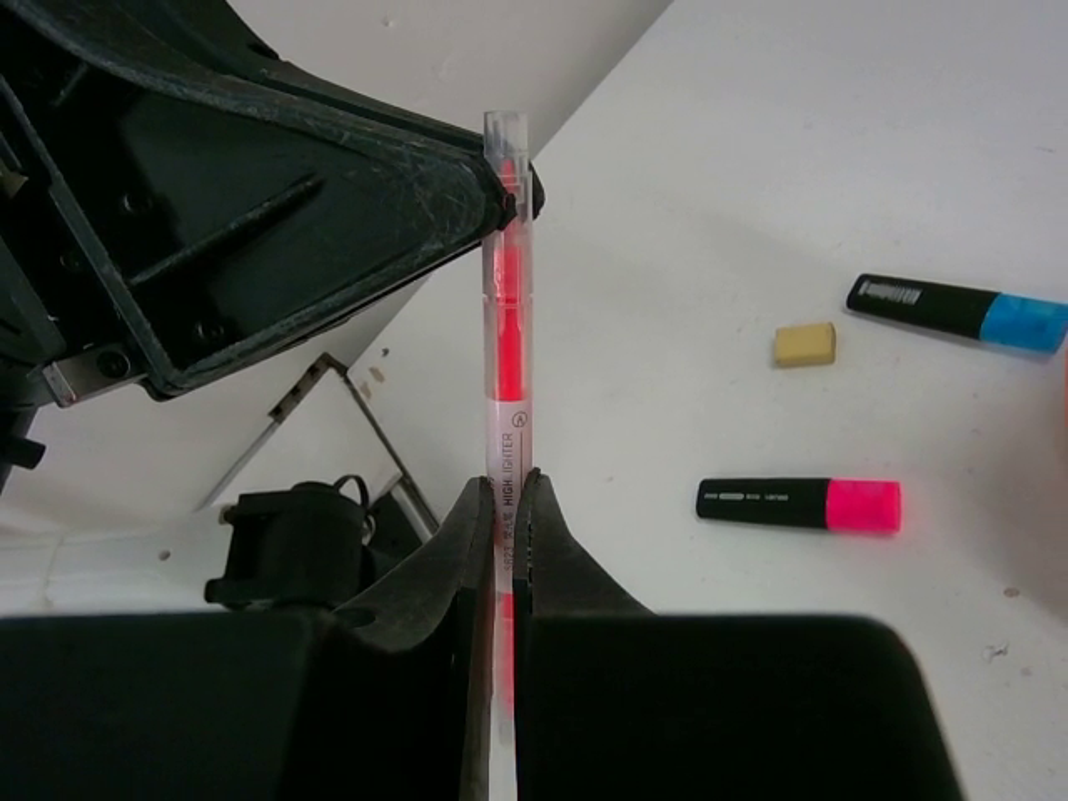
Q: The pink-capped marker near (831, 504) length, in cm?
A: roughly 10.4cm
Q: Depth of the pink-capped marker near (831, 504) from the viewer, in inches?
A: roughly 13.0in
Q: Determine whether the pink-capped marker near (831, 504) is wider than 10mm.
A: yep
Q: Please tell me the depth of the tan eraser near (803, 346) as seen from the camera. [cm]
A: roughly 38.3cm
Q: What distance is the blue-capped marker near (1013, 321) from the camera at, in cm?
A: roughly 32.0cm
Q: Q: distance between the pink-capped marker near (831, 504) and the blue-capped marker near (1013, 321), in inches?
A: roughly 4.9in
